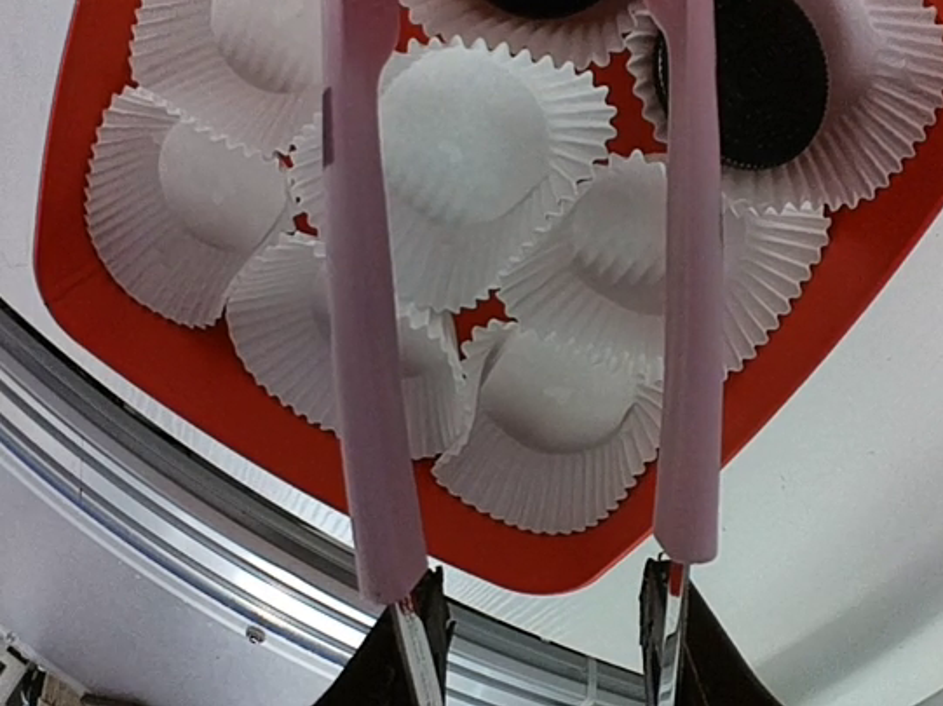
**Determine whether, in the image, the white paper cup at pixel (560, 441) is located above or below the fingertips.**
Above.

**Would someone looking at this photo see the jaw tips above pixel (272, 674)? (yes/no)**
Yes.

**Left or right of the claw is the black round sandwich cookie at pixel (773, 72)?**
right

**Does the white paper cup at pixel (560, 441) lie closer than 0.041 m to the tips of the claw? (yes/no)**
No.

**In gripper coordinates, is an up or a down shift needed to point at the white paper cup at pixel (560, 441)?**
down

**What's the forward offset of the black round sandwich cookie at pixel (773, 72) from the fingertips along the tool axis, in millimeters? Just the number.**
72

